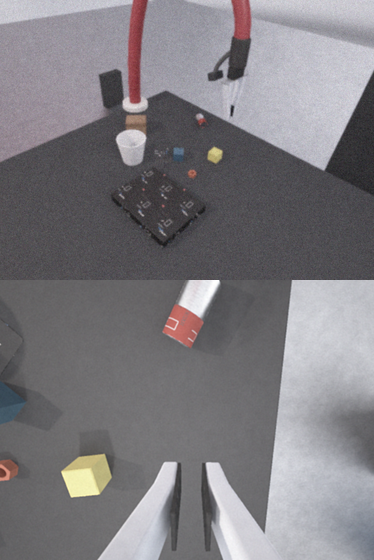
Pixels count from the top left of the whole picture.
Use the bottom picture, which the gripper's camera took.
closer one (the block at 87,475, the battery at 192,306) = battery
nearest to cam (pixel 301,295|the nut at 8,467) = nut at 8,467
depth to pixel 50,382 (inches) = 7
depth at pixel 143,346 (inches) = 7
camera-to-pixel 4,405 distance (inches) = 7
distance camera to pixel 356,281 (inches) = 30
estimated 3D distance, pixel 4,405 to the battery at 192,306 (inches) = 7
